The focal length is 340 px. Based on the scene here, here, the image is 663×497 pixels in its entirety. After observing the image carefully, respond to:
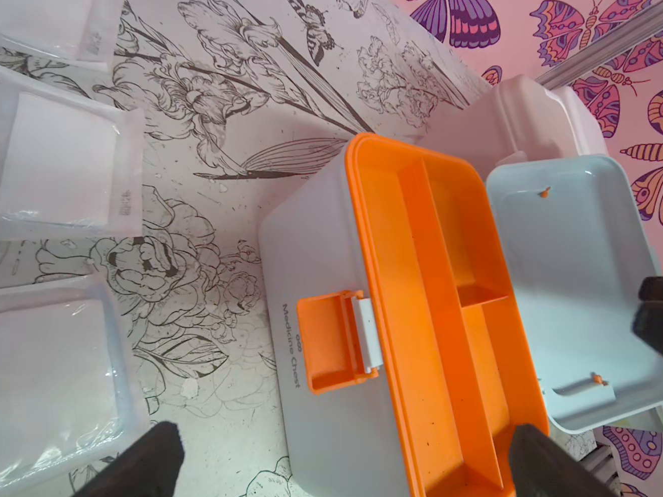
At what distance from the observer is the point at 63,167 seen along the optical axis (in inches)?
8.40

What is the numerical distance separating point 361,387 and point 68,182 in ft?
0.69

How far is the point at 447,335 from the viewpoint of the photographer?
224 millimetres

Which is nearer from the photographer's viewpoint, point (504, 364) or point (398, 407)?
point (398, 407)

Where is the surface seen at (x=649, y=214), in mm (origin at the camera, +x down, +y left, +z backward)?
(-60, -596, -602)

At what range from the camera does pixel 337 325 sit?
18.1 centimetres

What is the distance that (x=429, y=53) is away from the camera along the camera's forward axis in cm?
58.2

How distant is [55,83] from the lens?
0.23 meters

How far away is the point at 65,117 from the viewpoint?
223 mm

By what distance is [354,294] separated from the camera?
0.590 ft

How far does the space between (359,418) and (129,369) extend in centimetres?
13.9

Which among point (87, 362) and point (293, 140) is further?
point (293, 140)

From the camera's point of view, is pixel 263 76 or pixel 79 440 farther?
pixel 263 76

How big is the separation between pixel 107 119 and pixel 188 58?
9.4 cm

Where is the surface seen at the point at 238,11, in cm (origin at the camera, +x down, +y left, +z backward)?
(-22.2, 9.2, -34.4)

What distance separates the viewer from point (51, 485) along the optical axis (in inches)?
7.05

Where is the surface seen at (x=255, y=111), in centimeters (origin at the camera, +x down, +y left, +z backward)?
(-12.0, 7.1, -32.3)

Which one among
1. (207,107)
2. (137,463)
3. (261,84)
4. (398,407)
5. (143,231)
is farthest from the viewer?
(261,84)

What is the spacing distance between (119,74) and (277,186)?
0.14m

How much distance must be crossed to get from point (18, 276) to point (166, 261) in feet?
0.25

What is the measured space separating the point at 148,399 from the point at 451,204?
0.25 m

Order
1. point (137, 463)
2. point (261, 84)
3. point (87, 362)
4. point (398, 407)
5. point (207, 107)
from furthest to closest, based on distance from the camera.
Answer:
point (261, 84) > point (207, 107) > point (87, 362) > point (398, 407) > point (137, 463)

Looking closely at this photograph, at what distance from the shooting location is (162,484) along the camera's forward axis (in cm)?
8.3
